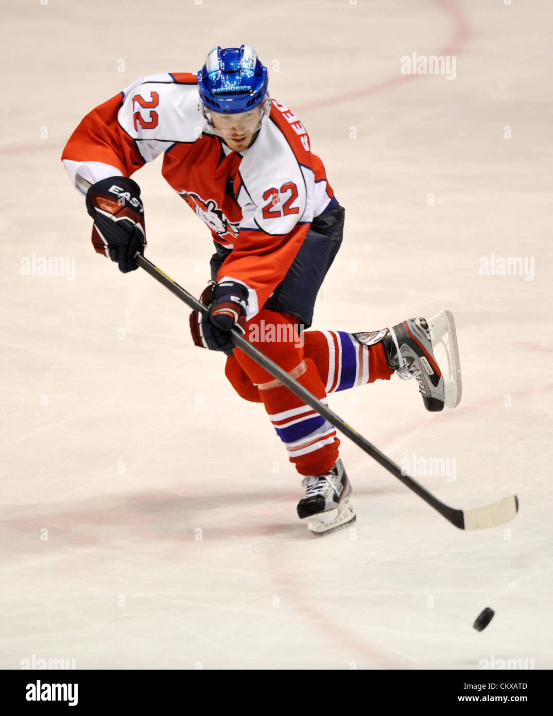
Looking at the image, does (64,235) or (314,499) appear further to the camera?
(64,235)

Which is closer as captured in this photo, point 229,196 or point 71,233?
point 229,196

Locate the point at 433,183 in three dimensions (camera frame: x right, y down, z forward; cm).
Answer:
(85, -95, 1068)

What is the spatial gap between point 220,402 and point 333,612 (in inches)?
101

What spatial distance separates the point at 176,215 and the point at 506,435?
4.32 m

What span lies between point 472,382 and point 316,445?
1.92m

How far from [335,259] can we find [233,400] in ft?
8.20

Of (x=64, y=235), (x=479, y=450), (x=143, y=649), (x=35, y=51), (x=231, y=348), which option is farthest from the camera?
(x=35, y=51)

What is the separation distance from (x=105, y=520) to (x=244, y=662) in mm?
1493

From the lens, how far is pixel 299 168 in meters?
4.84

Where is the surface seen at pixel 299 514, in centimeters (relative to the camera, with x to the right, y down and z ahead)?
(6, 41, 511)

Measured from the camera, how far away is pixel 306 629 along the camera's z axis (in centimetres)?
418

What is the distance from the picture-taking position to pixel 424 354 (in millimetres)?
5836

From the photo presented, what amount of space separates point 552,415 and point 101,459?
60.7 inches

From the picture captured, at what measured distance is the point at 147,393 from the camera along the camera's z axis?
271 inches

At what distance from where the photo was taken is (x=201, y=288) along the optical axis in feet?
28.7

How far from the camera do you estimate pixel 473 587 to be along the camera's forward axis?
14.9 feet

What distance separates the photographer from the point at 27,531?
519 cm

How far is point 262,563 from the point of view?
482cm

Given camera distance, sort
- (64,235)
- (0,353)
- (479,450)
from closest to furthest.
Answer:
(479,450)
(0,353)
(64,235)

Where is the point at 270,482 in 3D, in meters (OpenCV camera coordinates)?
(-0.02, 0.37, 5.83)

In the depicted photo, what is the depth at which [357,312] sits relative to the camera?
8195mm

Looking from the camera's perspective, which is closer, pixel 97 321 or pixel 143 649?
pixel 143 649
